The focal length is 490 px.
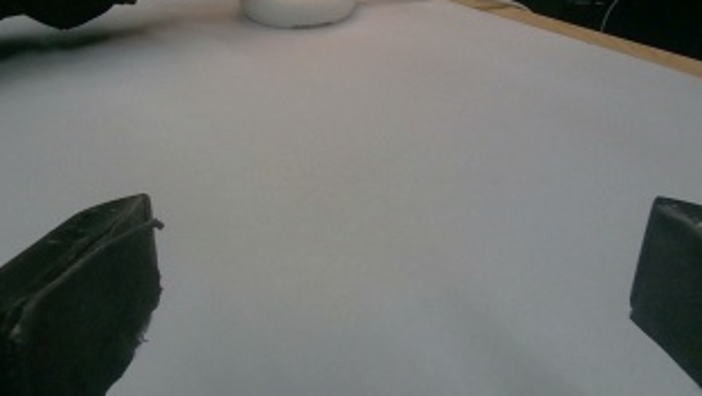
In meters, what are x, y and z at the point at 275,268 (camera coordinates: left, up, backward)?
(0.034, -0.032, -0.221)

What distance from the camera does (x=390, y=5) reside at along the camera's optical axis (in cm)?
52.1

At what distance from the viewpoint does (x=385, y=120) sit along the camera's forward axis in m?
0.328

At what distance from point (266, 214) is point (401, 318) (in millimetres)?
90

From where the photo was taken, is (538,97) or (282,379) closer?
(282,379)

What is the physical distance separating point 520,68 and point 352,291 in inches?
10.68

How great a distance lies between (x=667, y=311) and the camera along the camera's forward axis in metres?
0.082

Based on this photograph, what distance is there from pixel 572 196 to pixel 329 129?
150mm

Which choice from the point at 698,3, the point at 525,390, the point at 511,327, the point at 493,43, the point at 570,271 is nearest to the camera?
the point at 525,390

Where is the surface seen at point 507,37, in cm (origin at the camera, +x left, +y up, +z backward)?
(-14.5, 15.0, -45.2)

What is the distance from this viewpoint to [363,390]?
17.6 cm

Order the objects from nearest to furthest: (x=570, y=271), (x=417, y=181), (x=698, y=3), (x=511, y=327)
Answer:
(x=511, y=327) < (x=570, y=271) < (x=417, y=181) < (x=698, y=3)

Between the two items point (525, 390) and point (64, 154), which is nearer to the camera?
point (525, 390)

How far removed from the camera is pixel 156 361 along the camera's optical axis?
0.183m

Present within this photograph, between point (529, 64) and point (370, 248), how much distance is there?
0.258 metres

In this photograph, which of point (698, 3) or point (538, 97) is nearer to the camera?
point (538, 97)

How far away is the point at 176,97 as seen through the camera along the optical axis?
348 millimetres

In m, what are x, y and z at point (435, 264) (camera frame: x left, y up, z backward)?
(-0.038, -0.030, -0.225)

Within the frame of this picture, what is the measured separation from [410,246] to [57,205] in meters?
0.184

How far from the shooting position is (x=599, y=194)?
0.879 ft

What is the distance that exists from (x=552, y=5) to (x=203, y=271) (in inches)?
68.62

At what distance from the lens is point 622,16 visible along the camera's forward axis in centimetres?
159.7

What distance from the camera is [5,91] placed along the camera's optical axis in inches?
13.99
